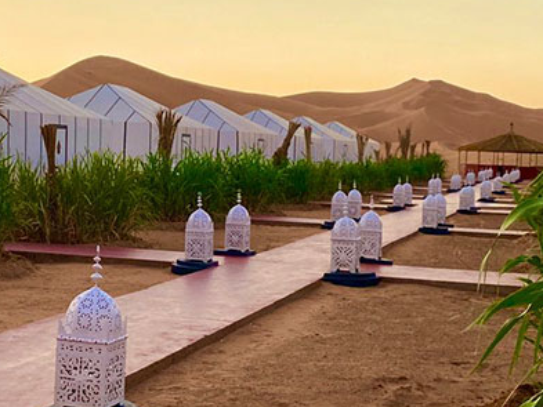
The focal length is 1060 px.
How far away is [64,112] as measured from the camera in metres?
24.0

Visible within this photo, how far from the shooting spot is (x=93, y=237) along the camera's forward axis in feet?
53.0

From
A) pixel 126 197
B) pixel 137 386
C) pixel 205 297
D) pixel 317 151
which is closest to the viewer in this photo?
pixel 137 386

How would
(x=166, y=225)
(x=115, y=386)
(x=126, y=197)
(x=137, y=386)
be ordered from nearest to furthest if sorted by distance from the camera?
(x=115, y=386)
(x=137, y=386)
(x=126, y=197)
(x=166, y=225)

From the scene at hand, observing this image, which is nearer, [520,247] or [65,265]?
[65,265]

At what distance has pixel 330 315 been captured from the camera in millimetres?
10564

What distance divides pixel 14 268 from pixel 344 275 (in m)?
4.00

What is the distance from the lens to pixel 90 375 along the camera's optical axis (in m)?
5.55

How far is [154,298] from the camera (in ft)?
34.1

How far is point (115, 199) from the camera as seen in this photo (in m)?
16.3

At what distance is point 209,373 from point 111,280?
516 centimetres

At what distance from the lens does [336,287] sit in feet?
41.6

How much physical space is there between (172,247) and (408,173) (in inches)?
1090

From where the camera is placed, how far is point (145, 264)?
46.2 feet

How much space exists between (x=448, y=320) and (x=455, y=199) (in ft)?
79.2

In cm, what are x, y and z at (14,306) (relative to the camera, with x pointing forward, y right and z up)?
(1014, -250, -101)

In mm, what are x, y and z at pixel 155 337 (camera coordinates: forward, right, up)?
(8250, -907, -1051)

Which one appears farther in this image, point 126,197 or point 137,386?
point 126,197

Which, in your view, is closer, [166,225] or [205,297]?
[205,297]

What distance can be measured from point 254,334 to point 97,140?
1789cm

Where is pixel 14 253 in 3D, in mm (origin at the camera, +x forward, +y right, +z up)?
(14364, -3538, -684)

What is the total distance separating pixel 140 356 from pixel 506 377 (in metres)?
2.63

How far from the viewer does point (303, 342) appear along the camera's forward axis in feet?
29.2
